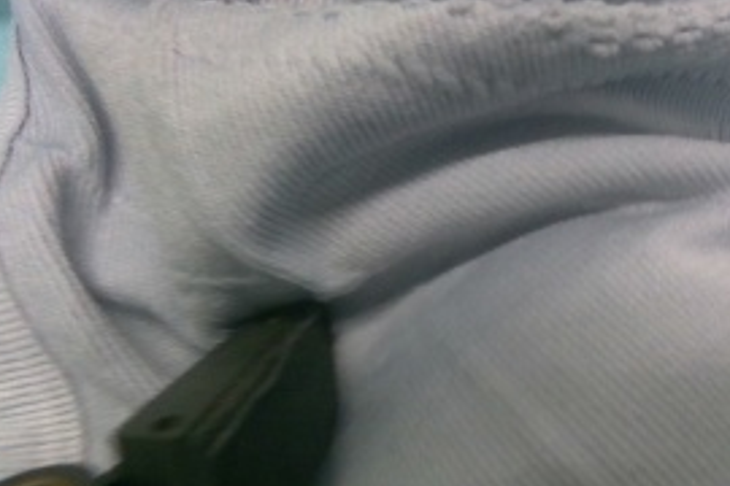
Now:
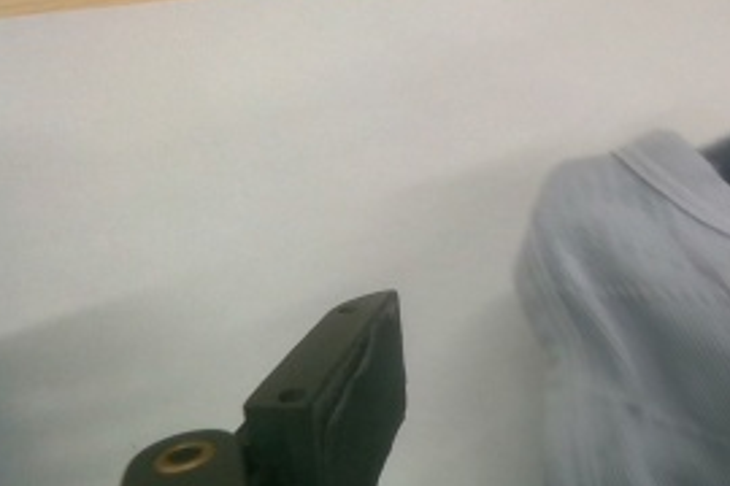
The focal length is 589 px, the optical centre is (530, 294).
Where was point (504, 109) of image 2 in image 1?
out of view
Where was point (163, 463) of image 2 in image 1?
on the gripper
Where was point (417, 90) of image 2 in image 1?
out of view
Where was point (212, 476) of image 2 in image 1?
on the gripper
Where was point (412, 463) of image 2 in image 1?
out of view
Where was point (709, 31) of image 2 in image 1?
out of view
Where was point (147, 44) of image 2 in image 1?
out of view
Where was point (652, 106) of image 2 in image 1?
out of view
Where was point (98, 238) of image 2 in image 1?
out of view
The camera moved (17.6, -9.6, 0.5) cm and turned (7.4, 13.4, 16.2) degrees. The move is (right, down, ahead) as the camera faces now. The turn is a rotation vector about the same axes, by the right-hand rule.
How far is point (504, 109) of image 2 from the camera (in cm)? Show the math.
Same point in image 1: out of view, so can't triangulate
Estimated depth ≈ 25.6 cm
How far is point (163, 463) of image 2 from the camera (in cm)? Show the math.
Same point in image 1: it moves with the camera, so can't triangulate
Estimated depth ≈ 6.5 cm
